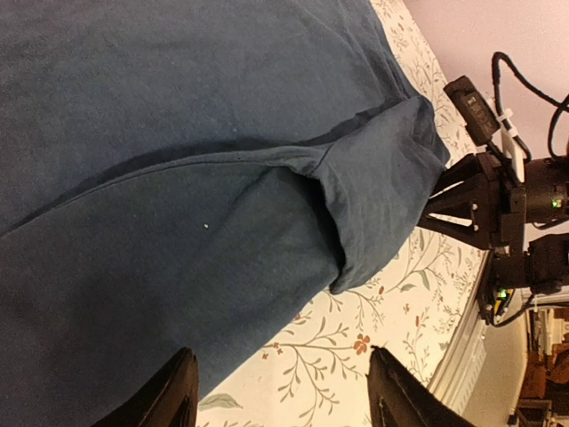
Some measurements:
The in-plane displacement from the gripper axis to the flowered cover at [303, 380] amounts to 1.3 cm right and 8.6 cm down.
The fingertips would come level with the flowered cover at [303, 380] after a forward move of 4.7 cm.
